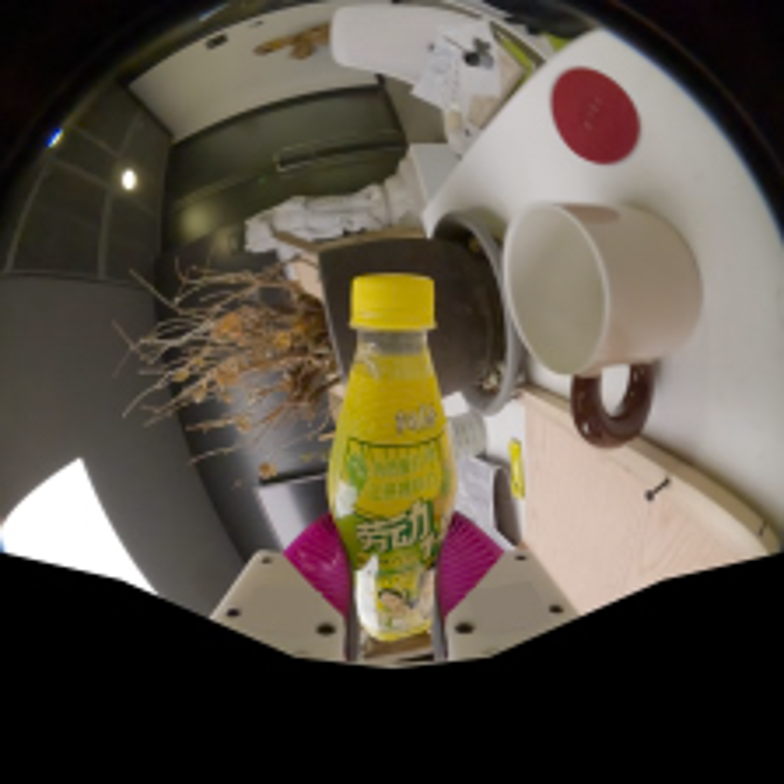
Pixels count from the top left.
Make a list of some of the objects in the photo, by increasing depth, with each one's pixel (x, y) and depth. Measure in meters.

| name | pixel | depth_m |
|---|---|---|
| white mug | [586, 288] | 0.160 |
| dark gray bucket | [474, 355] | 0.328 |

